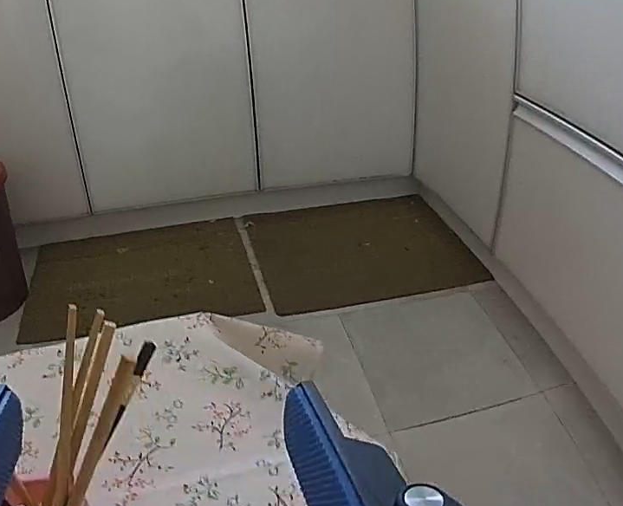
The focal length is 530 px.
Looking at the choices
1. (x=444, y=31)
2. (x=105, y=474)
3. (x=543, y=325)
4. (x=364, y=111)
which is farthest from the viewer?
(x=364, y=111)

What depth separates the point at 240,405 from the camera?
49.6cm

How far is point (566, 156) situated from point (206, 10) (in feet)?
2.448

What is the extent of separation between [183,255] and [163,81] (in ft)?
1.285

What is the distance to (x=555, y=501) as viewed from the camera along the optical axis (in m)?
0.674

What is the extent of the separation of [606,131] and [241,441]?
0.643 metres

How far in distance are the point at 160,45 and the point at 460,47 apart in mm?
621

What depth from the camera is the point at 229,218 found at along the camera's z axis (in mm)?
1325

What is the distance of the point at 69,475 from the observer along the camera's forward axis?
0.286 meters

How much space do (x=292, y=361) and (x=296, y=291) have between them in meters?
0.453

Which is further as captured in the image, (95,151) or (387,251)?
(387,251)

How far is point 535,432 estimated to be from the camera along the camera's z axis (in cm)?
78.4

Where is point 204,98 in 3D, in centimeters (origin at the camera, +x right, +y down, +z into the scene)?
(-22.2, -33.9, 111.8)

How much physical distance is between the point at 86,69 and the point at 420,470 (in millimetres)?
982

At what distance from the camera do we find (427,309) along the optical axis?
1046 millimetres

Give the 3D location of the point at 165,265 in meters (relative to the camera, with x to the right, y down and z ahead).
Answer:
(-0.322, 0.028, 1.148)

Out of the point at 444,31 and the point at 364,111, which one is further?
the point at 364,111

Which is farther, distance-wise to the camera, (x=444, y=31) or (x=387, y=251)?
(x=387, y=251)

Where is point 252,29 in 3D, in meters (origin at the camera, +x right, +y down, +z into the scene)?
(-0.104, -0.473, 1.068)

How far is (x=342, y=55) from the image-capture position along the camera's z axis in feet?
3.782

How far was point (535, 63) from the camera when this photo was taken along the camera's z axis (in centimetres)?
80.2

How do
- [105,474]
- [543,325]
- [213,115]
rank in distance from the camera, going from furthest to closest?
[213,115], [543,325], [105,474]

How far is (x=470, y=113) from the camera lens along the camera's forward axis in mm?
1042
